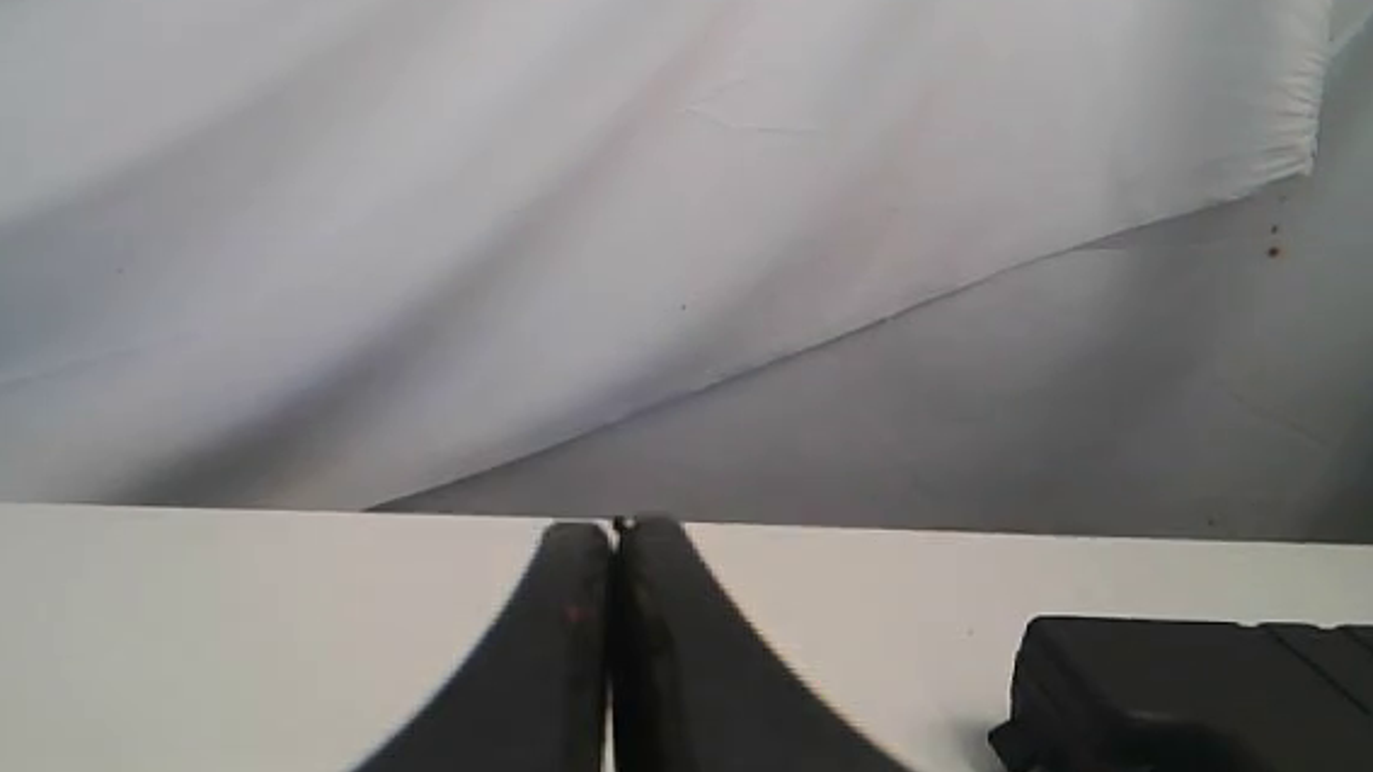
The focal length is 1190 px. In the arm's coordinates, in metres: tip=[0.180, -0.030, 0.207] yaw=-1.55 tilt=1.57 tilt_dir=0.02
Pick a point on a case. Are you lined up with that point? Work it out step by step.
Case: at (1216, 756)
Where the gripper would land if it went straight down: below the image
Gap right in the image ≈ 0.250 m
Gap up in the image ≈ 0.267 m
Image right, in the arm's axes = (cos(yaw), sin(yaw)) = (cos(-1.55), sin(-1.55)) = (0.021, -1.000)
Image up, in the arm's axes = (-sin(yaw), cos(yaw)) = (1.000, 0.021)
Move = gap right × image right + gap up × image up = 0.250 × (0.021, -1.000) + 0.267 × (1.000, 0.021) = (0.272, -0.244) m
New position = tip + move = (0.180, -0.030) + (0.272, -0.244) = (0.452, -0.274) m
Distance to move = √(0.272² + (-0.244)²) = 0.365 m
Lined up (within 0.02 m)? 0.365 ≥ 0.02, so no
